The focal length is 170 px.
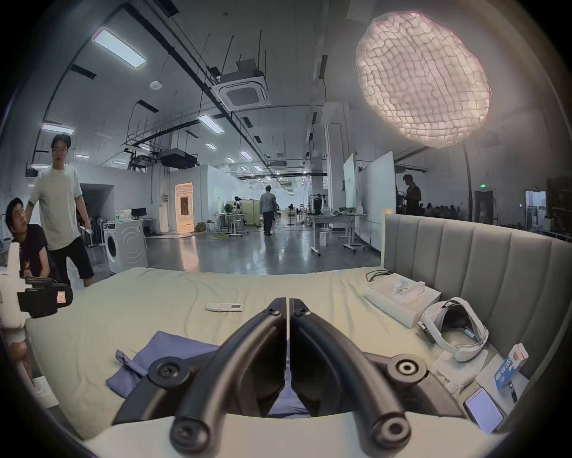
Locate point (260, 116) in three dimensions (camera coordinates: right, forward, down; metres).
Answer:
(-1.036, 5.851, -4.549)

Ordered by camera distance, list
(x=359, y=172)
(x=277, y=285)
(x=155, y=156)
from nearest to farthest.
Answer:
(x=277, y=285) < (x=359, y=172) < (x=155, y=156)

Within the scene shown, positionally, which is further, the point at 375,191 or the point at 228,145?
the point at 228,145

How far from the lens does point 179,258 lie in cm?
321.2

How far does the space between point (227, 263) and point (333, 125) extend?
6058 mm

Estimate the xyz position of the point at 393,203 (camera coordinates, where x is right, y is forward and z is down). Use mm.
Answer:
(1742, 2371, -413)

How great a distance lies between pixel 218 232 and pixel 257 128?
4.76 m

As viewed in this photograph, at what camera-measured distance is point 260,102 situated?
308.9 cm

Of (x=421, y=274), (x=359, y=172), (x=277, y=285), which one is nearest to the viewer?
(x=421, y=274)

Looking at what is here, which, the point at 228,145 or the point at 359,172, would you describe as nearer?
the point at 359,172

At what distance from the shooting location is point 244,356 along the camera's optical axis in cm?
5.3

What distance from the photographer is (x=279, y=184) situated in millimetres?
7039

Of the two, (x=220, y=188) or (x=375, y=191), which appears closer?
(x=375, y=191)

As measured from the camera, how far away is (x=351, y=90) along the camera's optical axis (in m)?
3.93

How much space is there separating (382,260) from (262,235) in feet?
15.51

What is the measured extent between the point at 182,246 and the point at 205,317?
15.079 feet

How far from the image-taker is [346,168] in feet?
13.81

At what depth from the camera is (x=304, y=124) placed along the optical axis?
20.796 ft

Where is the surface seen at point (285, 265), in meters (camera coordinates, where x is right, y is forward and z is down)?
(0.000, 2.785, 0.601)

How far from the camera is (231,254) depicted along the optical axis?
3.56 meters

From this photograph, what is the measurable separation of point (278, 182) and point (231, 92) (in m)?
4.53

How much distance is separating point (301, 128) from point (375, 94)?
677.3 centimetres

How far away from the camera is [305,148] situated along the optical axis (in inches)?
285.42
